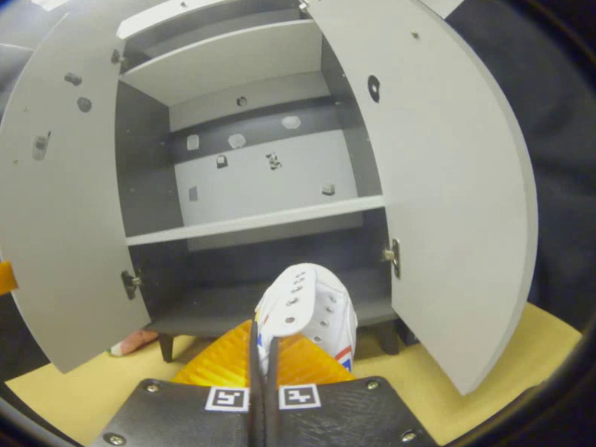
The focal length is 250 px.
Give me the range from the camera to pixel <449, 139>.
0.174 m

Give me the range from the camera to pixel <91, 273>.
0.257 m

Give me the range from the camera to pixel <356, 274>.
0.577 m

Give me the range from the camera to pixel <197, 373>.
0.077 m

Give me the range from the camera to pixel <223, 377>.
0.078 m

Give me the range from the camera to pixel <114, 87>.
0.325 m

